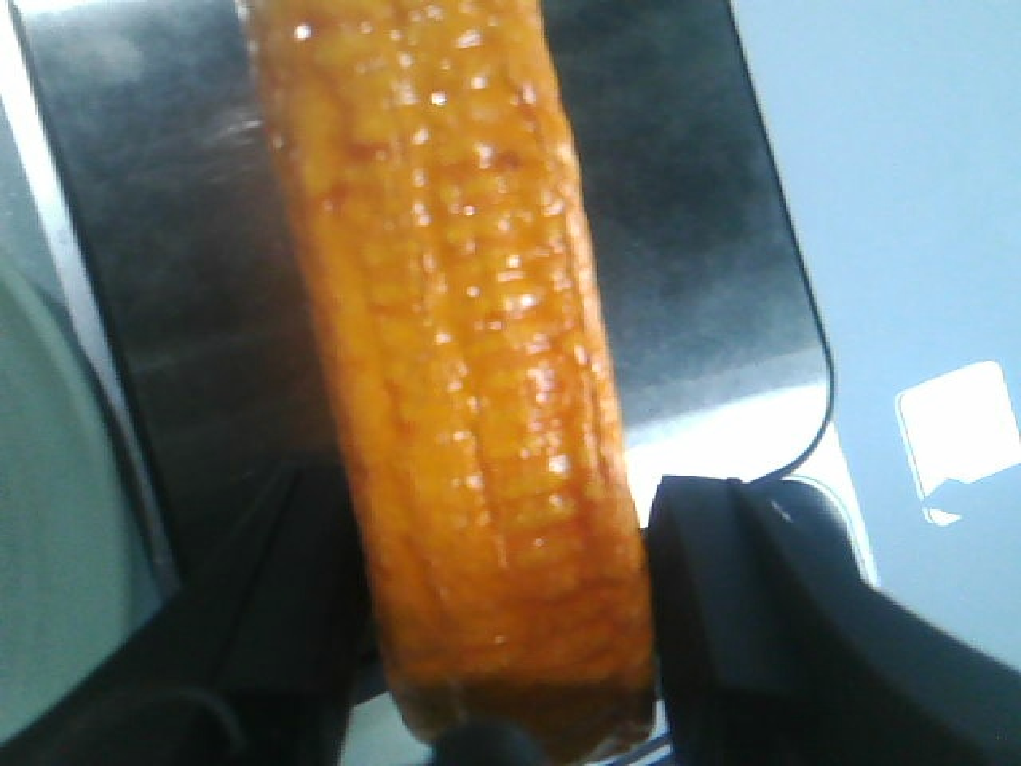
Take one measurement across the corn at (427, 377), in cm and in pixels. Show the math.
True span ~ 3.3 cm
Edge pixels: (332, 398), (605, 339)
Span in pixels = sqrt((605 - 332)**2 + (398 - 339)**2) = 279 px
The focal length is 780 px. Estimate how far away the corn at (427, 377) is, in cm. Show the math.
Depth = focal length * true span / span in pixels = 780 * 3.3 / 279 = 9.2 cm
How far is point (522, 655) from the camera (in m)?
0.093
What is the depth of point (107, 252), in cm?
12.7
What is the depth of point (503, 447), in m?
0.089
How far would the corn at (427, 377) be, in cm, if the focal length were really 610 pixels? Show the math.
Depth = focal length * true span / span in pixels = 610 * 3.3 / 279 = 7.2 cm
